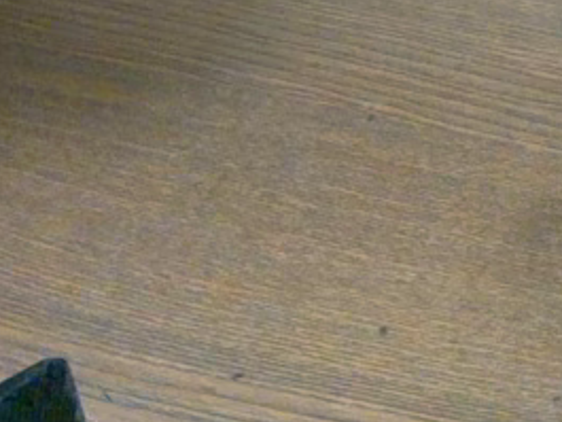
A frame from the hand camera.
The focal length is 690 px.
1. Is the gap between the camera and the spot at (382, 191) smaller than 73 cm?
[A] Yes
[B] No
[A] Yes
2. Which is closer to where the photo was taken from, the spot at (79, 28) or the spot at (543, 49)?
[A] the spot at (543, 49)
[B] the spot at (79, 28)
[A] the spot at (543, 49)
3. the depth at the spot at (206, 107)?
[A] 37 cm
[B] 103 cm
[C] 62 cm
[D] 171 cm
[A] 37 cm
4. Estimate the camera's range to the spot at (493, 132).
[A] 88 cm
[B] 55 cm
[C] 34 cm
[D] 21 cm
[C] 34 cm
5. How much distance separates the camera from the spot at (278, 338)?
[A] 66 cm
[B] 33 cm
[B] 33 cm
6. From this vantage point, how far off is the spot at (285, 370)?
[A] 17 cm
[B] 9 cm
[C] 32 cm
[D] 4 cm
[C] 32 cm
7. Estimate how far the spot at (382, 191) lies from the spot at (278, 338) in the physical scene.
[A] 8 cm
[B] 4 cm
[A] 8 cm
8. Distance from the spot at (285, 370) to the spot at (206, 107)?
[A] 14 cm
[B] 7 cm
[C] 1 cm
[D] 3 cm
[A] 14 cm
